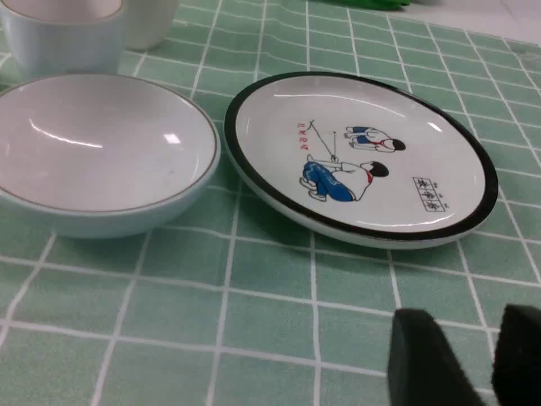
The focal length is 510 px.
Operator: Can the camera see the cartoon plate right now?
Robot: Yes.
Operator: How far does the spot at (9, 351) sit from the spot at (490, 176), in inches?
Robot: 11.1 inches.
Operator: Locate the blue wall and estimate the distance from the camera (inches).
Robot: There isn't a blue wall in this view.
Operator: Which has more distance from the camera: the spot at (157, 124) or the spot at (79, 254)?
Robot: The spot at (157, 124).
